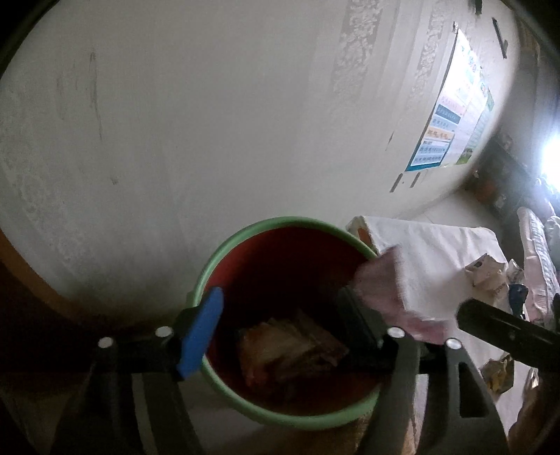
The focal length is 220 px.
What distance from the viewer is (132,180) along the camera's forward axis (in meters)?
0.243

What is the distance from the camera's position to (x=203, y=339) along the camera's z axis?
0.085 m

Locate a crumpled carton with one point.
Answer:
[484, 276]

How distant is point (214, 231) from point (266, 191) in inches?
4.96

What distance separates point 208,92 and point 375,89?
32.0 centimetres

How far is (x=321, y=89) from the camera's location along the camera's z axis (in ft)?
0.934

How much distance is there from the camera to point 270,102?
0.267 m

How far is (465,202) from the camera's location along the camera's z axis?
148.3cm

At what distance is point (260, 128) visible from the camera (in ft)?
0.968

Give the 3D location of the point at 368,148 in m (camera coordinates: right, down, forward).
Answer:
(0.212, -0.211, 0.460)

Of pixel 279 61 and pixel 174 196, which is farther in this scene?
pixel 174 196

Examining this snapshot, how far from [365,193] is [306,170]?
28.5 centimetres

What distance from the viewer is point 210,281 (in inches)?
9.03

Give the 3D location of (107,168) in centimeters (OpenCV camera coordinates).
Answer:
(-22.9, -9.0, 20.6)

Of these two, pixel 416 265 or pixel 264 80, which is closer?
pixel 264 80

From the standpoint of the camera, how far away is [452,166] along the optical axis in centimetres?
94.8

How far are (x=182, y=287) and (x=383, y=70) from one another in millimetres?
656

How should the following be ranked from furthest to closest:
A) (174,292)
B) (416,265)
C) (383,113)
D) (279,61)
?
(174,292) > (383,113) > (416,265) > (279,61)
